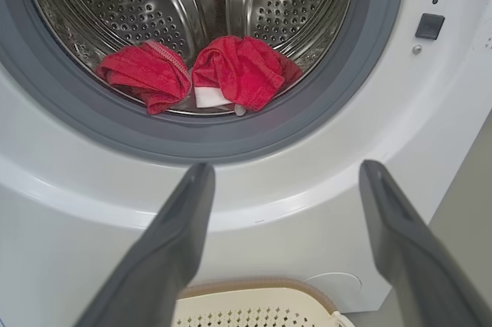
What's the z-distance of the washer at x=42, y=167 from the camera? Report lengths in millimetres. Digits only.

358

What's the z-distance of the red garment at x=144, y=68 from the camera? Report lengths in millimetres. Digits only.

397

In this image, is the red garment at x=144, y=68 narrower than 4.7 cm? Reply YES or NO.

NO

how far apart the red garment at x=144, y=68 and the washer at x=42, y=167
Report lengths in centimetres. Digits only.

13.9

